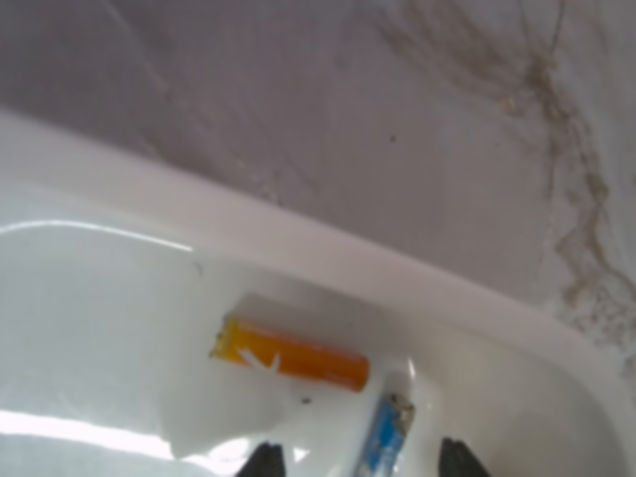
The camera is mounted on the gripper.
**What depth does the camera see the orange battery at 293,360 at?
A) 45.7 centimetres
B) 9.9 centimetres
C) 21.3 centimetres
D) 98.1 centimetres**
B

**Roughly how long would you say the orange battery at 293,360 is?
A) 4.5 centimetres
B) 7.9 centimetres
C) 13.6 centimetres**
A

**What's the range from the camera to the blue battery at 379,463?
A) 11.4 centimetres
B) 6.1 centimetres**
A

